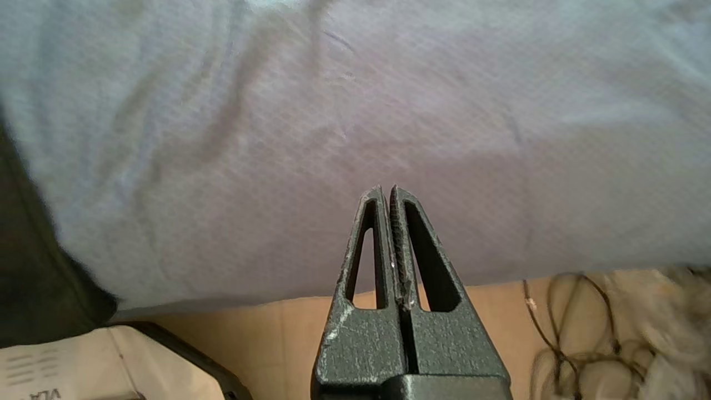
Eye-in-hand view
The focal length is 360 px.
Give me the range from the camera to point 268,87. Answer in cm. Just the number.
22.4
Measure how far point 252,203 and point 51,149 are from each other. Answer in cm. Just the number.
13.1
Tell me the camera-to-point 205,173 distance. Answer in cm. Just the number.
21.1
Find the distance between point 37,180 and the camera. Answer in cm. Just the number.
21.3
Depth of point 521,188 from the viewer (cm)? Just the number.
22.6
